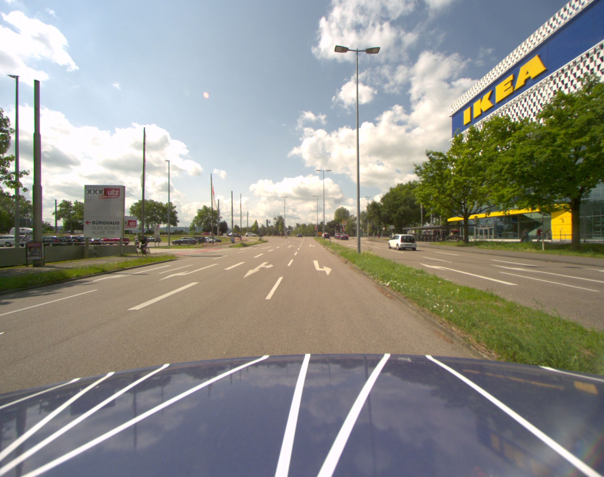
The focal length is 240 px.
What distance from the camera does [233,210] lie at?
147ft

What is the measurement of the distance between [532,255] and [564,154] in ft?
23.3

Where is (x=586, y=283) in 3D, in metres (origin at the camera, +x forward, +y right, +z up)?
(7.60, 9.51, -1.49)

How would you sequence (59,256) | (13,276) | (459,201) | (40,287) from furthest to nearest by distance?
(459,201) > (59,256) > (13,276) > (40,287)

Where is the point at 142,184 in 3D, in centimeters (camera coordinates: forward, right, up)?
(2123, -1411, 477)

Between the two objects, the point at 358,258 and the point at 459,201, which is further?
the point at 459,201

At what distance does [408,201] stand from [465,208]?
62.9ft

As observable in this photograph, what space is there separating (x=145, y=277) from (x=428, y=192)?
28680 mm

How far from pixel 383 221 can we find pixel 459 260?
41066 mm

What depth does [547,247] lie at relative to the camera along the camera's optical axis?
20342 millimetres

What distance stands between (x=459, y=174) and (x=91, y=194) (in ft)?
124

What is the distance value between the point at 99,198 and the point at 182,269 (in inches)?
492

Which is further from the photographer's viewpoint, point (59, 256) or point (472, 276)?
point (59, 256)

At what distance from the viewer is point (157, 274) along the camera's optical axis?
37.7ft

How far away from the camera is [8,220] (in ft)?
36.0

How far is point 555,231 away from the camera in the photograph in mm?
33395

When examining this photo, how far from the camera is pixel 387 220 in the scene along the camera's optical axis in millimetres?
50238

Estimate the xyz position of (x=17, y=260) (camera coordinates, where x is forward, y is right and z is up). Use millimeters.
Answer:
(17848, -20777, -1631)

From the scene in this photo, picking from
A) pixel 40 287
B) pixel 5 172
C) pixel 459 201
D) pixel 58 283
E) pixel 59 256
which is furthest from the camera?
pixel 459 201

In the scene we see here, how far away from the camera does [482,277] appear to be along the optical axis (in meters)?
8.18

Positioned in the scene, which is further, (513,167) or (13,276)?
(513,167)

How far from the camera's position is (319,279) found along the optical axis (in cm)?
859

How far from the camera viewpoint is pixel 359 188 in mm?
13390
